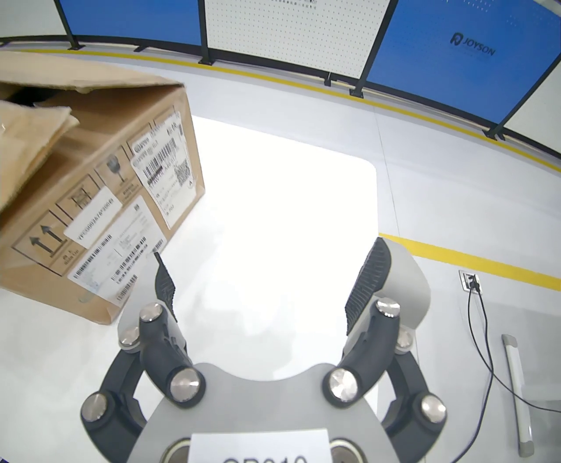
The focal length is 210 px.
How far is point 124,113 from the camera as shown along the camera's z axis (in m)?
0.183

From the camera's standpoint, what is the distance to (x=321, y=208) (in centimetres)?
35.6

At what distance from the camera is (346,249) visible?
0.320 meters

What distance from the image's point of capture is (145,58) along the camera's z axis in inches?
76.41

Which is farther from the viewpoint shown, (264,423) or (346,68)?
(346,68)

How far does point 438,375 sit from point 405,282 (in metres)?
1.031

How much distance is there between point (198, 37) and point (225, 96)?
33.42 inches

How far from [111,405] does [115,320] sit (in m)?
0.230

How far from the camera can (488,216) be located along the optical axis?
1.281m

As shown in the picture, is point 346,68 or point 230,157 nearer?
point 230,157

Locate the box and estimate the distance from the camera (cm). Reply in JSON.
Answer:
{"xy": [101, 174], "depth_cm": 16.6}

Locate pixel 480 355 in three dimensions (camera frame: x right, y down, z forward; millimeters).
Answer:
(857, 525, 810)

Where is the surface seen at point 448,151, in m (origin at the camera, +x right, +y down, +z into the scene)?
(1.403, -0.625, 1.625)

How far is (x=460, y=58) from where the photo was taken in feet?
5.191

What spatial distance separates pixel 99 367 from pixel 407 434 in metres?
0.284

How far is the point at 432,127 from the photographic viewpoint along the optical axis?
178.4 cm

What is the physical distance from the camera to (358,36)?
1.667 m

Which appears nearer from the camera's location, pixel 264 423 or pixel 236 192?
pixel 264 423
